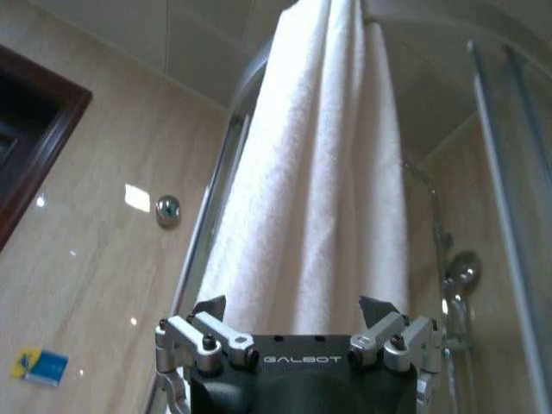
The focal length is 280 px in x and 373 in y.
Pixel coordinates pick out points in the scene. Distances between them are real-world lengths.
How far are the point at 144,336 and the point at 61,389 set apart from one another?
0.219m

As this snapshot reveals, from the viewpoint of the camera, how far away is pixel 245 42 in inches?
42.29

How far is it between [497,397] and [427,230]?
0.526 m

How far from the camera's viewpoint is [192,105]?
1262 mm

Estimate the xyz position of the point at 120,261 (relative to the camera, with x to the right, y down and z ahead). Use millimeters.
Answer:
(-531, 123, 932)

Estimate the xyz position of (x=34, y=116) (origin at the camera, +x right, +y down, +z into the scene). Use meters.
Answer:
(-0.898, -0.263, 1.025)

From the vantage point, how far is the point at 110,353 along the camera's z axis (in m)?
0.834

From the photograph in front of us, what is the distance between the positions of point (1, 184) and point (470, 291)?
151.3 centimetres

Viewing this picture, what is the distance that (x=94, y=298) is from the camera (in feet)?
2.852

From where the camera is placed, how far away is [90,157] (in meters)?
1.019

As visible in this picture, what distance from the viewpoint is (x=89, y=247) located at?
91.4cm

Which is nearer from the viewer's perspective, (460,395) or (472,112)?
(460,395)

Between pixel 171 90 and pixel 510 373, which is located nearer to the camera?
pixel 510 373

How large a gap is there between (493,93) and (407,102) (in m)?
0.658

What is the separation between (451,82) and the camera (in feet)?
3.537

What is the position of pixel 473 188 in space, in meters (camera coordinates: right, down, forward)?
(0.708, -0.066, 1.025)

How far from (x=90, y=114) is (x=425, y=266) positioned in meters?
1.364

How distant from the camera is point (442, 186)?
1150 mm

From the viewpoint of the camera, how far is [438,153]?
123.7 cm

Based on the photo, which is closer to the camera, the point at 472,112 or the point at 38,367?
the point at 38,367

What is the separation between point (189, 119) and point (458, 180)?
1.114 meters
